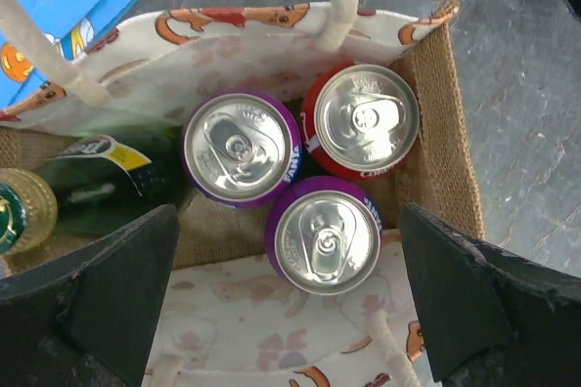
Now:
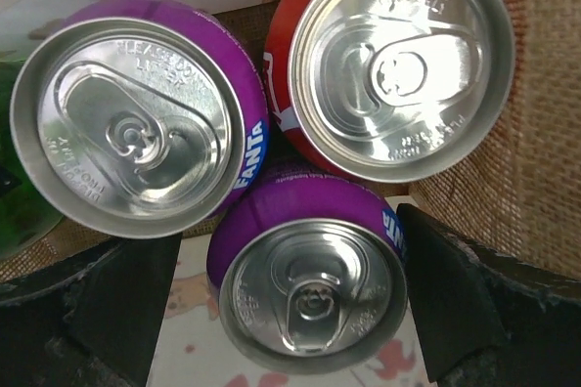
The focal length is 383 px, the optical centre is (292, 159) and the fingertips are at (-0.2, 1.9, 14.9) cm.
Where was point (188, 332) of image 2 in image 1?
[239, 311]
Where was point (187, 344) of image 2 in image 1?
[239, 317]
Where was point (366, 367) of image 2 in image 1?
[354, 313]
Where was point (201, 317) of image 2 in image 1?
[248, 303]
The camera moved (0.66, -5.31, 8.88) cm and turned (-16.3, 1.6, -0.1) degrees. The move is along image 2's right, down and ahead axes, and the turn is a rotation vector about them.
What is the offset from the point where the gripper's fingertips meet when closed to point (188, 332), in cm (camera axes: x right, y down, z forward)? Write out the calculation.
In image 1: (239, 311)
Lens distortion: small
With the camera's turn undone = (239, 311) rotated by (16.3, -1.6, 0.1) degrees = (232, 195)
Shift in y = 195 - 332 = -137 px
Pixels from centre = 195 - 159 = 36 px
Depth = (focal length · move down - pixels from centre · move ahead) / shift = (383 · (-5.31) - 36 · 8.88) / (-137) = (-2033.73 - 319.68) / (-137) = -2353.41 / (-137) = 17.2 cm
Right of the camera = (x - centre x) · depth / focal length = (188 - 292) · 17.2 / 383 = -4.7 cm
Down from the camera = (y - centre y) · depth / focal length = (332 - 159) · 17.2 / 383 = 7.8 cm
From the fingertips = (right, down, depth) - fingertips = (-4.7, 7.8, 17.2) - (-0.2, 1.9, 14.9) = (-4.5, 5.9, 2.3) cm
Would the fingertips close on that exact spot? no
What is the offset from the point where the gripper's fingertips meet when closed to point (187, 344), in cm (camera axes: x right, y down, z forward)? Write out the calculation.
In image 1: (239, 317)
Lens distortion: small
With the camera's turn undone = (239, 317) rotated by (16.3, -1.6, 0.1) degrees = (232, 200)
Shift in y = 200 - 344 = -144 px
Pixels from centre = 200 - 159 = 41 px
Depth = (focal length · move down - pixels from centre · move ahead) / shift = (383 · (-5.31) - 41 · 8.88) / (-144) = (-2033.73 - 364.08) / (-144) = -2397.81 / (-144) = 16.7 cm
Right of the camera = (x - centre x) · depth / focal length = (187 - 292) · 16.7 / 383 = -4.6 cm
Down from the camera = (y - centre y) · depth / focal length = (344 - 159) · 16.7 / 383 = 8.1 cm
From the fingertips = (right, down, depth) - fingertips = (-4.6, 8.1, 16.7) - (-0.2, 1.9, 14.9) = (-4.4, 6.2, 1.8) cm
Would the fingertips close on that exact spot? no
